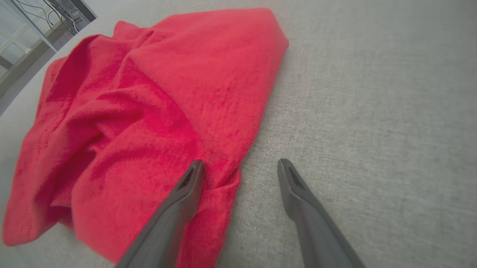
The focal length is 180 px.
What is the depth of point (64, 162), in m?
0.116
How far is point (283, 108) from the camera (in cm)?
11.5
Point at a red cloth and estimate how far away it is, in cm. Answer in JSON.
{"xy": [156, 91], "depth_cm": 11.3}
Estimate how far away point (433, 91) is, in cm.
8.9
